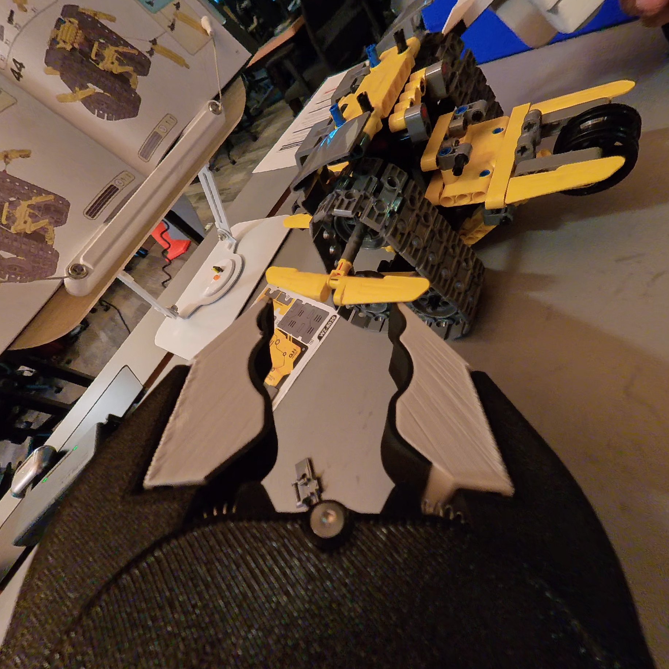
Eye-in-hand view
Give the depth of the surface at (511,265) relative to the camera. Answer in millimeters.
Answer: 196mm
how far apart the surface at (468,372) and the surface at (511,265)
Answer in millimeters.
Answer: 141mm
Please determine whether the surface at (237,500) is closer to the camera than the surface at (297,27). True or false?
Answer: true
What's the distance from my viewpoint to the surface at (468,372)? Answer in millimeters.
Answer: 91mm
